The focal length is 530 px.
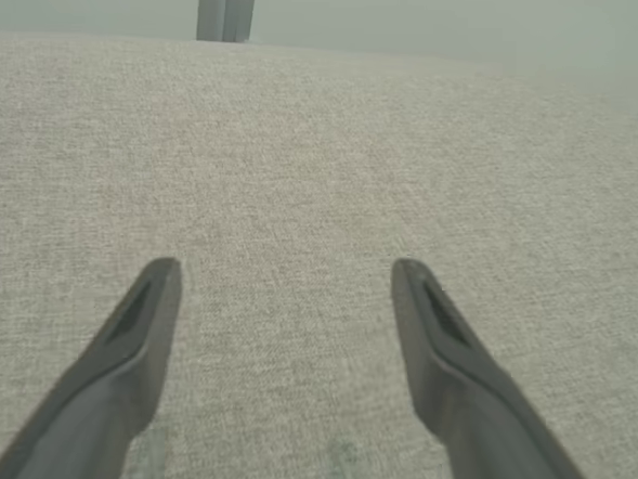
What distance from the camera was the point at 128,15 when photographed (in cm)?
56.5

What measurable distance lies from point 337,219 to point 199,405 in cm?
9.1

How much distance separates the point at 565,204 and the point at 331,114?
0.113m

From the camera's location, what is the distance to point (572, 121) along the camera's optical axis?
32.4cm

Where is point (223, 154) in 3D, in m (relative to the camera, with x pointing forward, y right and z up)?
(0.213, -0.039, 0.035)

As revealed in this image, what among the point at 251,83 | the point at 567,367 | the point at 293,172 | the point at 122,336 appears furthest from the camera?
the point at 251,83

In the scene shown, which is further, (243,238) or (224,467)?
(243,238)

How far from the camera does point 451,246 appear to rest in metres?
0.201

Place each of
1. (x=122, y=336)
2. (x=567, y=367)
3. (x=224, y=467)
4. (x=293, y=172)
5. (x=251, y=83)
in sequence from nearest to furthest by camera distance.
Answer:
1. (x=122, y=336)
2. (x=224, y=467)
3. (x=567, y=367)
4. (x=293, y=172)
5. (x=251, y=83)

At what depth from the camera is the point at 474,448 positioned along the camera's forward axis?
0.248ft

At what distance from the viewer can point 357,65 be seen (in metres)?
0.316

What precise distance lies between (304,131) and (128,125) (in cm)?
7.7

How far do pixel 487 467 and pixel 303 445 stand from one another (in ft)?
0.219

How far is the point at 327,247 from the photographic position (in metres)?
0.185

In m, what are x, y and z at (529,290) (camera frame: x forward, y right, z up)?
(0.193, 0.073, -0.018)

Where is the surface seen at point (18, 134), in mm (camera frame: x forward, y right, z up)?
(194, -115, 41)

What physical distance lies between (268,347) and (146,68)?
0.176 m

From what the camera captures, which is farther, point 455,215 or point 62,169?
point 455,215

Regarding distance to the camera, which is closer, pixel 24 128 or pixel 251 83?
pixel 24 128

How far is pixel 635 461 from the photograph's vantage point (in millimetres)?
153

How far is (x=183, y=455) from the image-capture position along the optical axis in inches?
4.75

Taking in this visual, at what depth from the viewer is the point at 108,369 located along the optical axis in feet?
0.254

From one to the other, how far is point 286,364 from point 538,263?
0.367 feet
